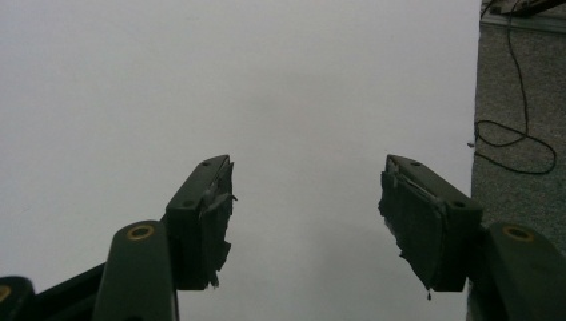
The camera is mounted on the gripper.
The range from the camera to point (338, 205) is 6 inches.
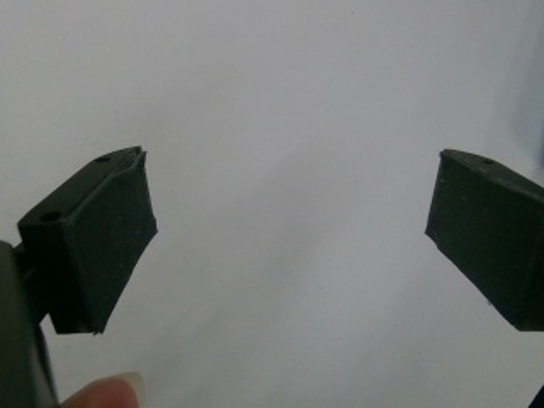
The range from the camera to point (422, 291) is 7 inches.
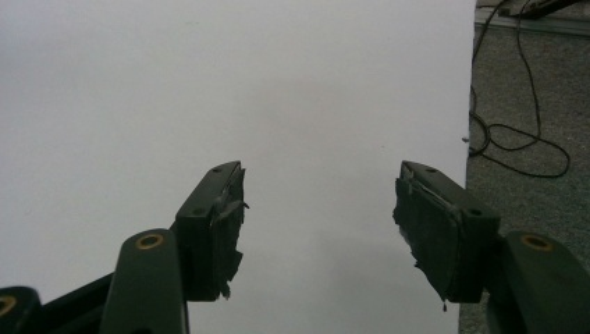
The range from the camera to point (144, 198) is 7 inches.
